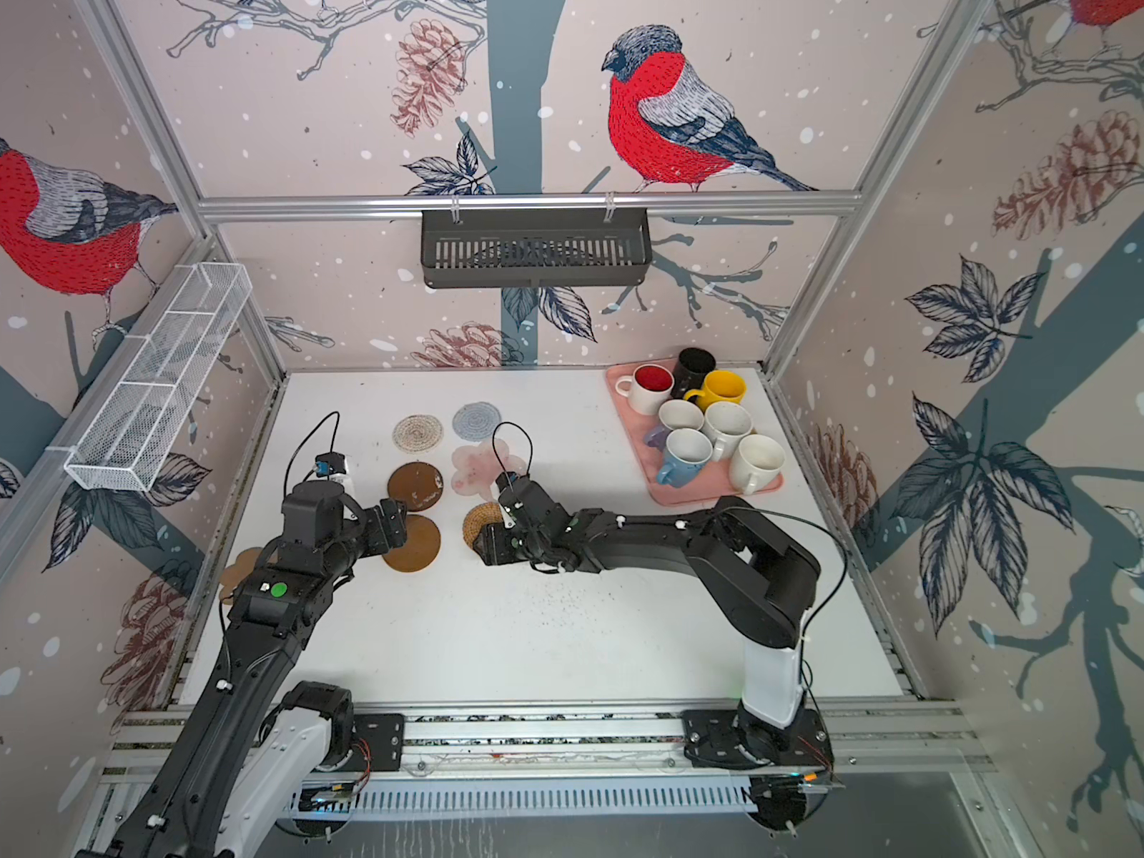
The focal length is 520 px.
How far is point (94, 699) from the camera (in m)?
0.737
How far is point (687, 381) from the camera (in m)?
1.101
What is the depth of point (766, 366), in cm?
125.6
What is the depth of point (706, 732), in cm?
74.8
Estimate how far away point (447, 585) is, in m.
0.906
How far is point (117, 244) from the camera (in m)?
0.785
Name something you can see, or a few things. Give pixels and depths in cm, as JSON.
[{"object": "blue woven round coaster", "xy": [475, 420], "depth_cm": 112.6}, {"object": "beige woven round coaster", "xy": [416, 432], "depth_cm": 111.0}, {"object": "black hanging wire basket", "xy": [482, 248], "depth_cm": 108.5}, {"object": "yellow mug", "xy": [721, 385], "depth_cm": 108.9}, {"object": "white mug red inside", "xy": [649, 385], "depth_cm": 111.4}, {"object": "black mug", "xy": [691, 368], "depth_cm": 109.7}]
